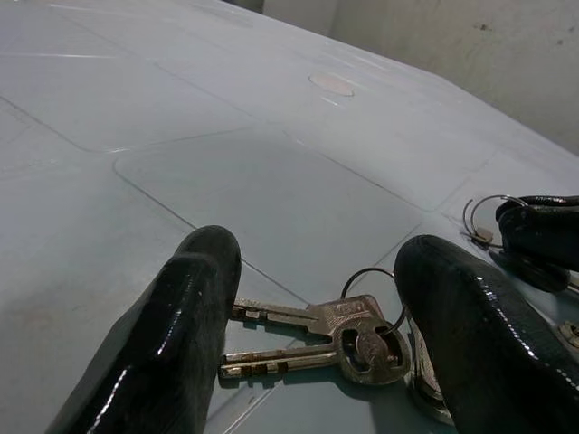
> Which of point [483, 160] and point [137, 84] is at the greater distance from the camera?
point [483, 160]
> Order point [412, 175] and point [13, 359] by distance to the camera: which is closest?
point [13, 359]
> Can you tell how much farther the camera is from point [403, 144] than from point [298, 303]? Answer in mm.
177
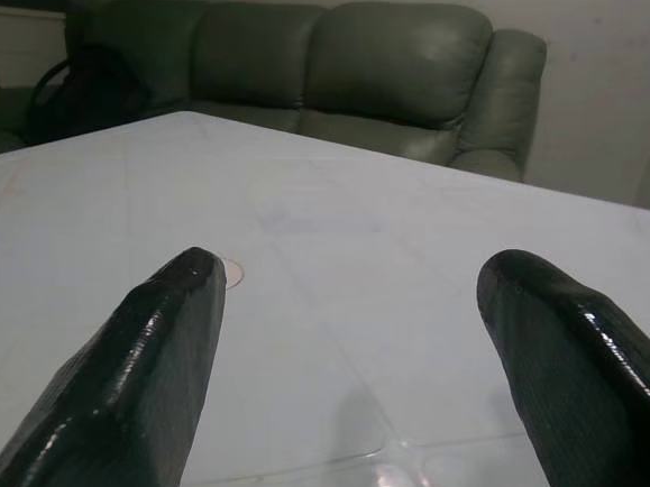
> Which of point [106, 359] and point [102, 214] is at the greater distance from the camera?
point [102, 214]
> Order point [192, 236] and point [387, 356] by distance to the camera: which is closest?
point [387, 356]
> Can you tell how much farther the camera is from point [322, 315] than from point [499, 340]? Answer in mm.
208
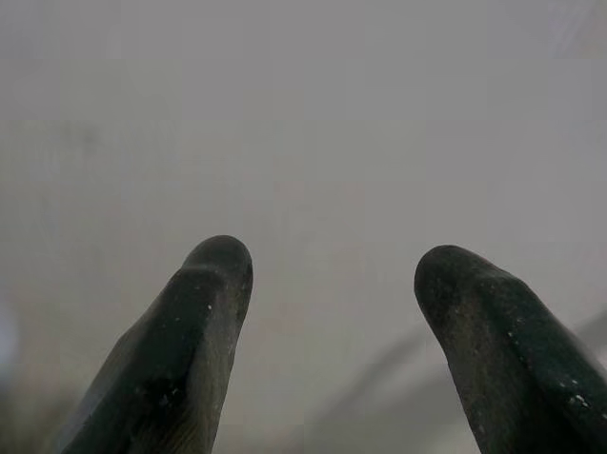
> Order point [479, 16] and point [330, 174] by distance to the camera: which is closest?
point [479, 16]
> Can you tell how much farther the camera is from point [348, 201] than from point [316, 49]? Answer in mm.
50
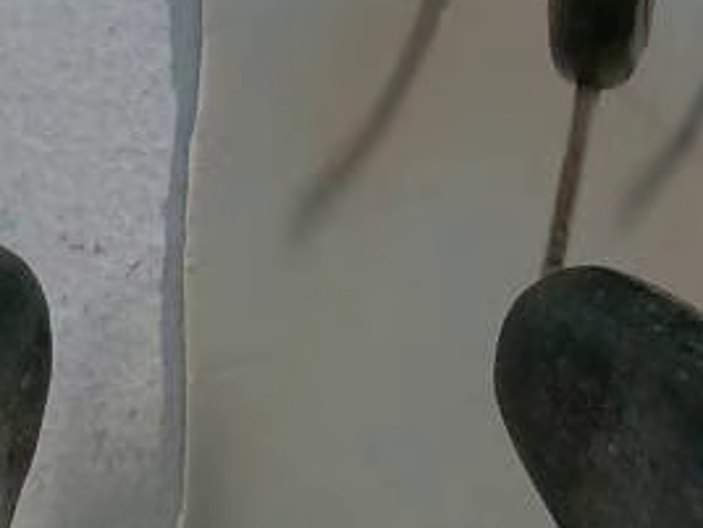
> Order point [226, 198] and point [520, 392] by distance to the camera: which is closest?
point [520, 392]
